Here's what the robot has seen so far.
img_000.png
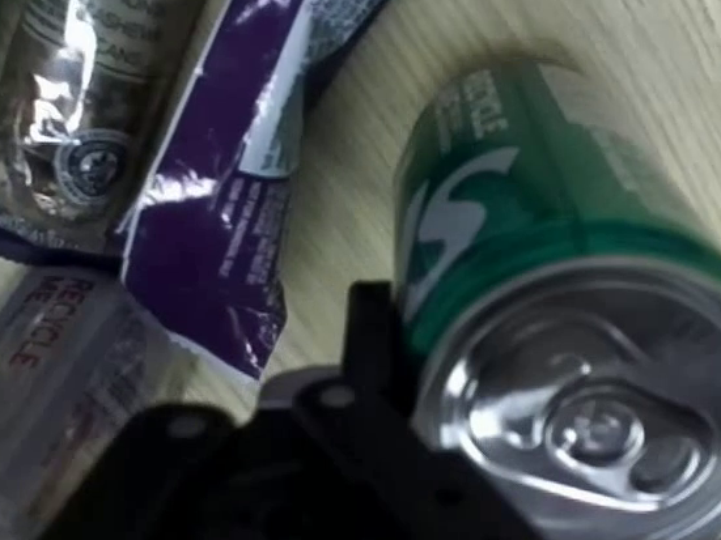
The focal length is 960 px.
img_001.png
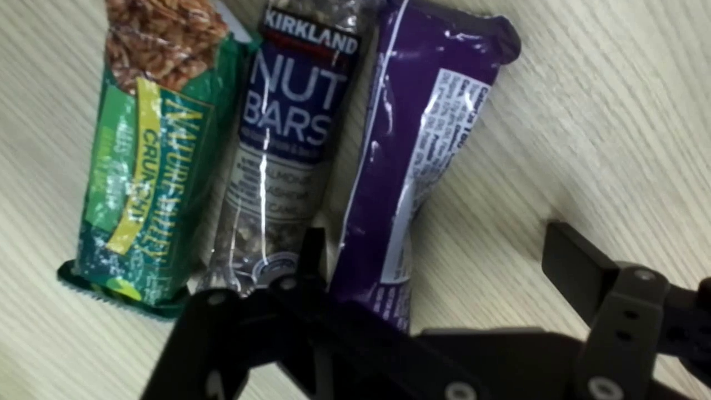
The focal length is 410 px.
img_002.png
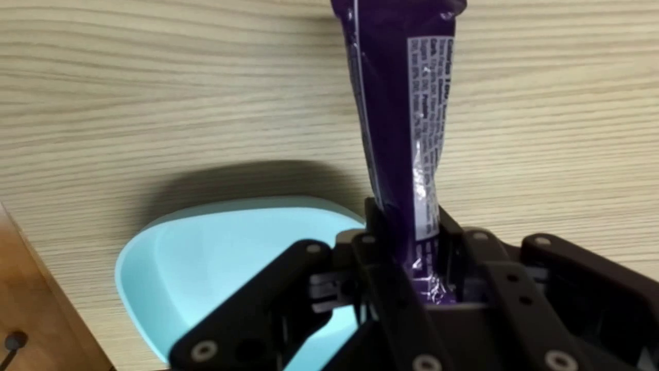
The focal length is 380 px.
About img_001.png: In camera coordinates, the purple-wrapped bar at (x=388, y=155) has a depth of 129 mm.
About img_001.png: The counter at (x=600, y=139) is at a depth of 146 mm.
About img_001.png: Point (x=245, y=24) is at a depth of 140 mm.
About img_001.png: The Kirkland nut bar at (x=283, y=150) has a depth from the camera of 134 mm.
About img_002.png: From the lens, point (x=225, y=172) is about 241 mm away.
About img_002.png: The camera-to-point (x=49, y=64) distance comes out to 198 mm.
